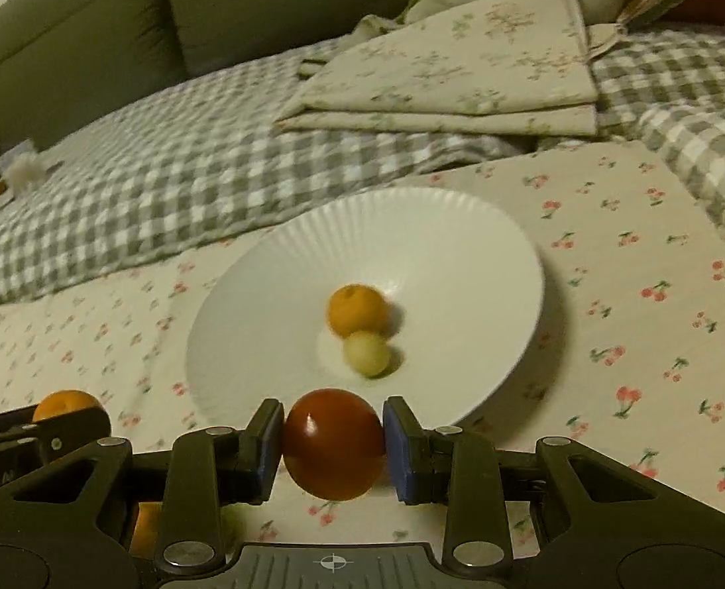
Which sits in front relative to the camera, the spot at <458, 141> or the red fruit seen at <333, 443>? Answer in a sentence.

In the comparison between the spot at <458, 141> and the red fruit seen at <333, 443>, the closer to the camera is the red fruit seen at <333, 443>.

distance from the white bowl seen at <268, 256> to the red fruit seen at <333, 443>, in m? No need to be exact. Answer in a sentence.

The 3D distance between the white bowl seen at <268, 256> and the red fruit seen at <333, 443> comes to 0.24 metres.

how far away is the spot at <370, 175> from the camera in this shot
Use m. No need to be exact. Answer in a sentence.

The spot at <370, 175> has a depth from the camera of 0.40 metres.

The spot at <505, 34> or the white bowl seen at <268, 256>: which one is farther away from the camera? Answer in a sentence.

Of the two, the spot at <505, 34> and the white bowl seen at <268, 256>, the farther is the spot at <505, 34>.

